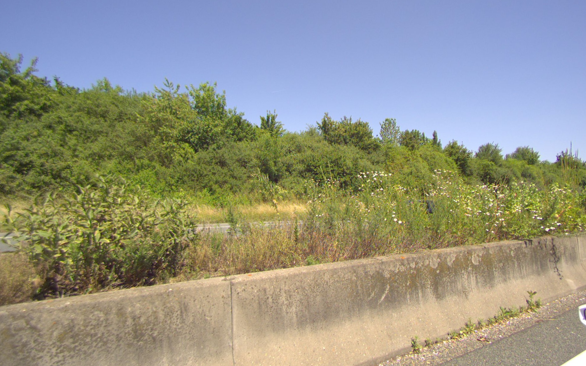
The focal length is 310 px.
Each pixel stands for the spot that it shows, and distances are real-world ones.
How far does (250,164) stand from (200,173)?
17.3ft

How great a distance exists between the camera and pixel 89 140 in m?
23.4

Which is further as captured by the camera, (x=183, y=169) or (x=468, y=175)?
(x=468, y=175)

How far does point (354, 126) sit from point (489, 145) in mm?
32193

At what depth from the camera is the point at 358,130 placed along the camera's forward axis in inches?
1452

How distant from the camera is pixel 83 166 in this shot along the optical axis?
65.5 feet

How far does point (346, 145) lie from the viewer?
3416cm

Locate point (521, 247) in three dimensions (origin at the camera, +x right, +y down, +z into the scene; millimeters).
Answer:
(3176, 863, 4205)

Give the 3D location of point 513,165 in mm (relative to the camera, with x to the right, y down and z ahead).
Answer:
(39147, -2926, 53922)

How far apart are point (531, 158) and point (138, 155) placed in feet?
229

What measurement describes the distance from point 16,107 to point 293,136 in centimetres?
2241

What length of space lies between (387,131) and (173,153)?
42.4 meters

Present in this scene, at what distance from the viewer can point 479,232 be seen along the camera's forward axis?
4.06m

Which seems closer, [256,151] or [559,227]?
[559,227]

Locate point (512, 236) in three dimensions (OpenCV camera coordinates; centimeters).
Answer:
(319, 75, 440)

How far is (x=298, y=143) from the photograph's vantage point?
32168 mm

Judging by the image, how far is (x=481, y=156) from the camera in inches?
2057

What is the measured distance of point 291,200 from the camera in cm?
2741

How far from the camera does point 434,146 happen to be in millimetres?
42125

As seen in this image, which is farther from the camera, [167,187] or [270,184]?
[270,184]

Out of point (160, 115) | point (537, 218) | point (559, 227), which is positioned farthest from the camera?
point (160, 115)

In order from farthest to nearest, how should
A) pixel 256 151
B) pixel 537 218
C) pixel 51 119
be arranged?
pixel 256 151 → pixel 51 119 → pixel 537 218

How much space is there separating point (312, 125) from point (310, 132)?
0.86 m
